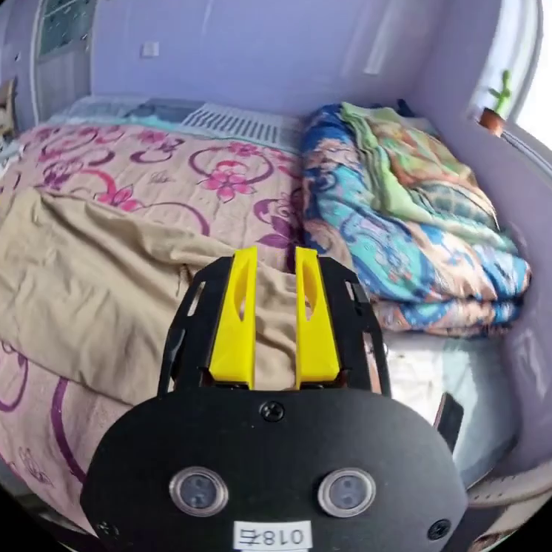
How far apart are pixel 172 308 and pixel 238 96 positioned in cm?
131.5

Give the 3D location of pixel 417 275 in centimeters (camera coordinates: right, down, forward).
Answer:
(24.2, 0.5, 31.0)

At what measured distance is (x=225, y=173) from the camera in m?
0.540

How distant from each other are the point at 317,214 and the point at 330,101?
1.116m

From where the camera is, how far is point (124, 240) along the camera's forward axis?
33.1 centimetres

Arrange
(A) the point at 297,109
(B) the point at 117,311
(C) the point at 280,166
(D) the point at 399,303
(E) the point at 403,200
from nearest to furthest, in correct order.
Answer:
(B) the point at 117,311 < (D) the point at 399,303 < (E) the point at 403,200 < (C) the point at 280,166 < (A) the point at 297,109

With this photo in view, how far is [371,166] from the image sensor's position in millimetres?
483

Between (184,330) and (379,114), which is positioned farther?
(379,114)

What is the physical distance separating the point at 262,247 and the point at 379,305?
252 millimetres

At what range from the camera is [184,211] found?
1.391ft

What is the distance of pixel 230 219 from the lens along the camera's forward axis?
17.62 inches

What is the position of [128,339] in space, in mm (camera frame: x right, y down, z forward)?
(-217, 99, 259)

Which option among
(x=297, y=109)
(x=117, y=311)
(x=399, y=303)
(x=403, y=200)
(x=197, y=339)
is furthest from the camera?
(x=297, y=109)

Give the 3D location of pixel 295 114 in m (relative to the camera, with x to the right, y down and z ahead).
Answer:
(0.123, -1.006, 1.058)

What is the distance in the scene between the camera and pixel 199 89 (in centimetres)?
90.7

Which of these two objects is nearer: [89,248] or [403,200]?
[89,248]

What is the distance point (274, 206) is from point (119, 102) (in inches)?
51.88

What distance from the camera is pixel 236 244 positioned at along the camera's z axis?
0.413 metres

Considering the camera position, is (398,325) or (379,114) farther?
(379,114)

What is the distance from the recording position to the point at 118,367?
0.764 ft

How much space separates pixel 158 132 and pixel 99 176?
0.360 metres

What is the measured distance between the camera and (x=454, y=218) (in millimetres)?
389

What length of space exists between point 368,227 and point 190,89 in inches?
54.38
